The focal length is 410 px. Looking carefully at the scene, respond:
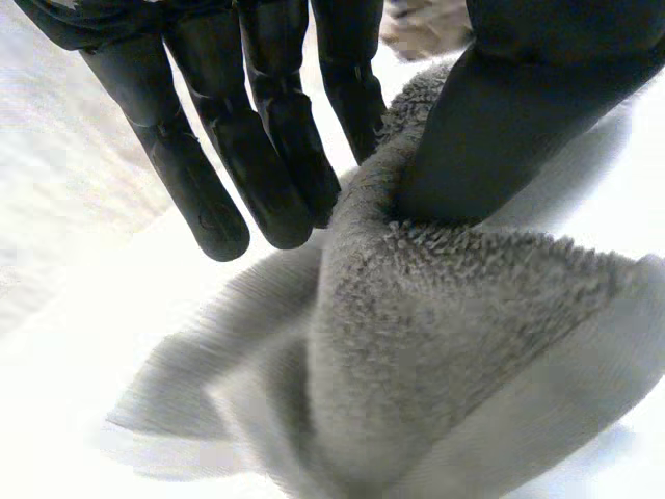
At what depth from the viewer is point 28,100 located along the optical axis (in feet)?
1.927

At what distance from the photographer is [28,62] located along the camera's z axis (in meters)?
0.579

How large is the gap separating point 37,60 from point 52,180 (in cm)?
17.0

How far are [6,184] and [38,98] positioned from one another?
0.135m

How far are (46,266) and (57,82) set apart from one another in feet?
0.923

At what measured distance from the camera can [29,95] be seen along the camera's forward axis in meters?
0.587

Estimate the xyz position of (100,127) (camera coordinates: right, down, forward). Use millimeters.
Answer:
(-373, -201, 647)

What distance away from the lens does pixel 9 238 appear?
0.606 m

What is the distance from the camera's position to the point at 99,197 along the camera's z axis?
0.664m

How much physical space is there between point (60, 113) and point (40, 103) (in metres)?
0.027

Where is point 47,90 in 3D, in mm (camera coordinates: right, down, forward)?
(-424, -240, 598)

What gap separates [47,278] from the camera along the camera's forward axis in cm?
64.1

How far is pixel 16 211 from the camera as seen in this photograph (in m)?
0.605

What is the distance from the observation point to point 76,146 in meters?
0.632

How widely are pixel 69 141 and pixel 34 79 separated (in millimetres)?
92

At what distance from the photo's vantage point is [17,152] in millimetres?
591

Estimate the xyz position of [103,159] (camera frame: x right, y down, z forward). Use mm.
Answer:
(-373, -152, 657)
